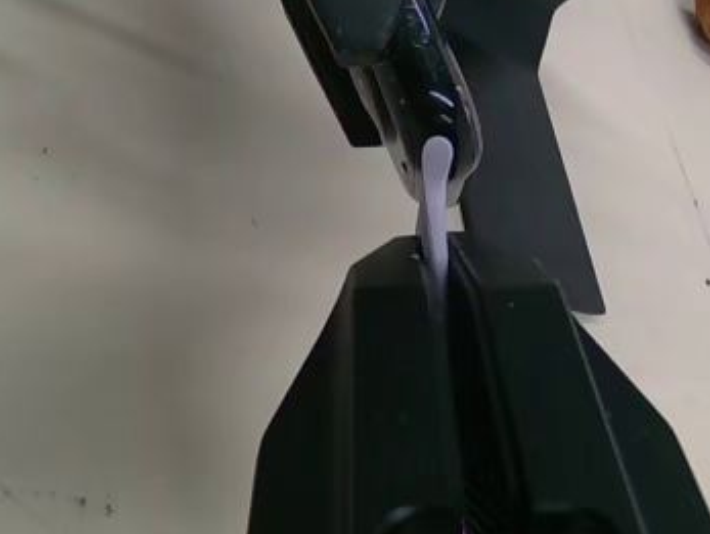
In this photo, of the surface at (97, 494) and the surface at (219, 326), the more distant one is the surface at (219, 326).
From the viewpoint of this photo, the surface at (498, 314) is 7.4 centimetres away.
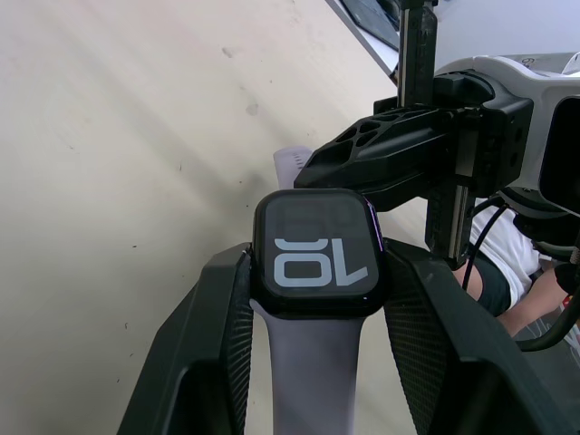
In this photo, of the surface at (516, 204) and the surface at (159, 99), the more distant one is the surface at (516, 204).
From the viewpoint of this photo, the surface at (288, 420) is 8.8 centimetres away.
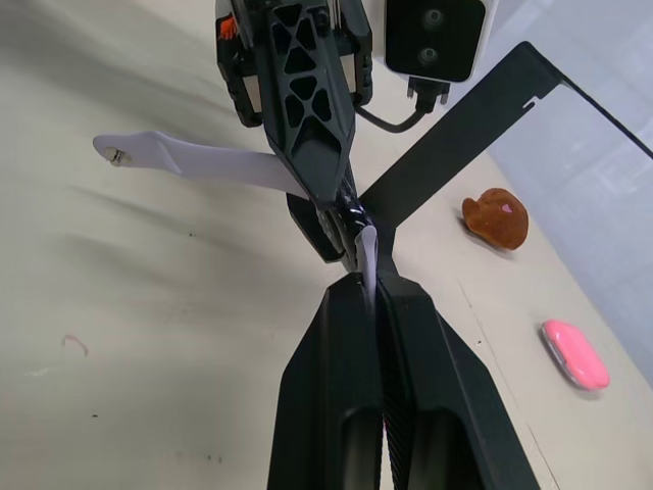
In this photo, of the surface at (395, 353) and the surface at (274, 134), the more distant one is the surface at (274, 134).
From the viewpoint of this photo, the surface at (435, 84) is 17.9 centimetres away.
